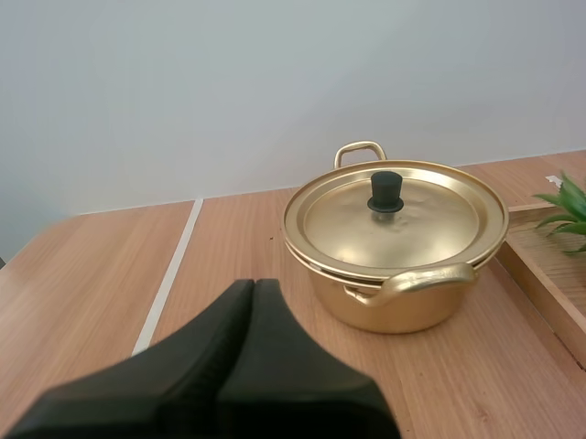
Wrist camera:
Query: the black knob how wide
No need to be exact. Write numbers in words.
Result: two centimetres
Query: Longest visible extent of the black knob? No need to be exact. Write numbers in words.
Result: three centimetres
